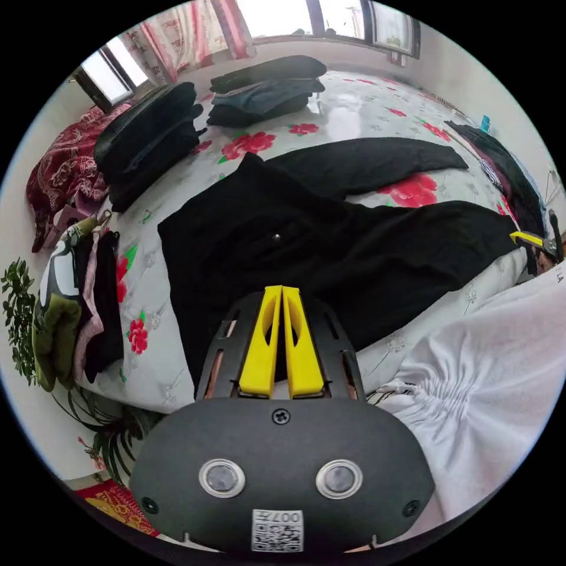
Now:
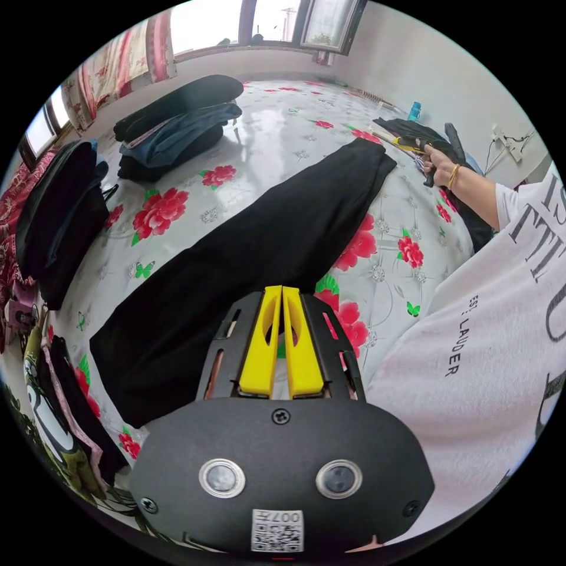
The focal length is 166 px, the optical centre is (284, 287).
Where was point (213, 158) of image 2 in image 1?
[298, 118]
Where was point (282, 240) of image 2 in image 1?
[354, 174]
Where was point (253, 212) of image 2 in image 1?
[332, 153]
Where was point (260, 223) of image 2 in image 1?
[337, 160]
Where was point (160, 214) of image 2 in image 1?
[248, 146]
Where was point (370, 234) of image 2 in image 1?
[432, 194]
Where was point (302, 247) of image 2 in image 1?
[371, 182]
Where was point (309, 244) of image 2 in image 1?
[377, 182]
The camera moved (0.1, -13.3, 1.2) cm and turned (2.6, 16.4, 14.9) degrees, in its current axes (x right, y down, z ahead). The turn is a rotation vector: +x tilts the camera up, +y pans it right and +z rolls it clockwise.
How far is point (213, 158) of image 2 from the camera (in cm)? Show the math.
Same point in image 1: (298, 118)
Lens distortion: too large to triangulate
Depth by eye ≈ 31.0 cm
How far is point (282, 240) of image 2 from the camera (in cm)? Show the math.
Same point in image 1: (354, 174)
Lens distortion: too large to triangulate
Depth by eye ≈ 25.5 cm
